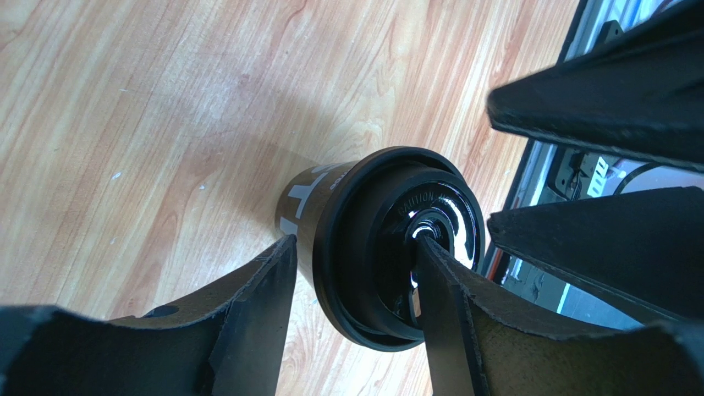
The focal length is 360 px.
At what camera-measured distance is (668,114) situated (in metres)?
0.073

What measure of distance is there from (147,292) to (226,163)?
0.268 feet

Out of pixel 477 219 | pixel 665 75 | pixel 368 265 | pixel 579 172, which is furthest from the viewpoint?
pixel 579 172

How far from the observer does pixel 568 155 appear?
1.230 ft

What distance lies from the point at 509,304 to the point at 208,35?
0.192m

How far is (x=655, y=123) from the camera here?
7.3cm

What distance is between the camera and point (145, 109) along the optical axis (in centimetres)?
17.8

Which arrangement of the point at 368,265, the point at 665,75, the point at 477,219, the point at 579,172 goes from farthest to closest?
the point at 579,172
the point at 477,219
the point at 368,265
the point at 665,75

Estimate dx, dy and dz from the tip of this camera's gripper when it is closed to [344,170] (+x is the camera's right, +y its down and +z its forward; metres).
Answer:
(-0.005, -0.033, 0.013)

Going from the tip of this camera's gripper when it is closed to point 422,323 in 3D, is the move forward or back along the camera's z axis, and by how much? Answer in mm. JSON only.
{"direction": "back", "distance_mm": 19}

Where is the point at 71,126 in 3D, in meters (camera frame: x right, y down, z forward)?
(-0.133, -0.035, 0.164)

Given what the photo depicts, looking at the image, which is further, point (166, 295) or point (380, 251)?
point (166, 295)

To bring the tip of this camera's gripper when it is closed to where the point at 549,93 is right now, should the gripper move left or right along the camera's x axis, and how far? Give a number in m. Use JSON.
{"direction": "right", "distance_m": 0.050}

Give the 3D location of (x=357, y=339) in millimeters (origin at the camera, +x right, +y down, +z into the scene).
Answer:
(0, 55, 142)

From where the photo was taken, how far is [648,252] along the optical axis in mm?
116

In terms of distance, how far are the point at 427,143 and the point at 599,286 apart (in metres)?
0.184

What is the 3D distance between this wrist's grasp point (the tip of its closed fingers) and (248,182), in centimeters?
9.4

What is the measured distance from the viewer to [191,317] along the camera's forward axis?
6.7cm

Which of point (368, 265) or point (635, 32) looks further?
point (368, 265)

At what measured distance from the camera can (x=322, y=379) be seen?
26.1cm

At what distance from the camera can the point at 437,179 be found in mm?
142

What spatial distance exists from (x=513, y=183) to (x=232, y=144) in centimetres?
27.1

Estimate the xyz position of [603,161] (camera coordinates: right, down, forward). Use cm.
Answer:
(29.8, -4.8, 42.9)

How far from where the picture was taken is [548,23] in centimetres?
34.2

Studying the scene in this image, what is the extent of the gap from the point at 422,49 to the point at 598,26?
0.841 feet

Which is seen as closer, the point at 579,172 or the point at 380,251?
the point at 380,251

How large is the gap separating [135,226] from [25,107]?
6.8 centimetres
